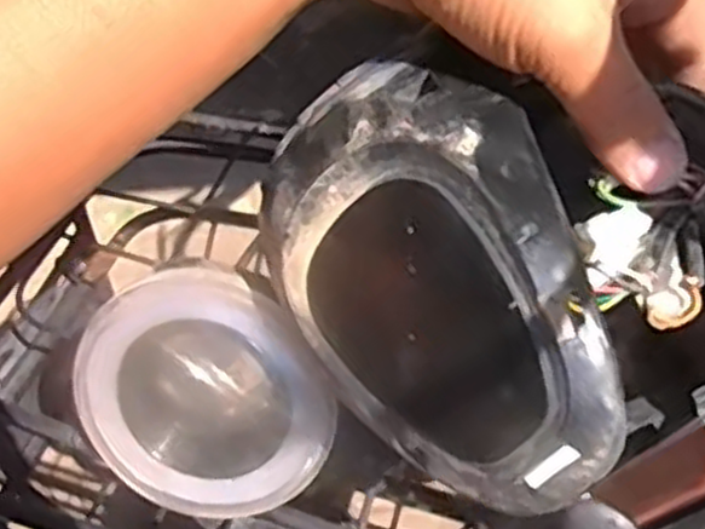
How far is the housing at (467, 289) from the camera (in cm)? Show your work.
Opposite edges: (352, 69), (536, 515)
True size ~ 14.6 cm
Size in pixels = sqrt((536 - 352)**2 + (515 - 69)**2) = 482 px
Focal length ~ 910 px
Depth = focal length * true size / size in pixels = 910 * 14.6 / 482 = 27.6 cm
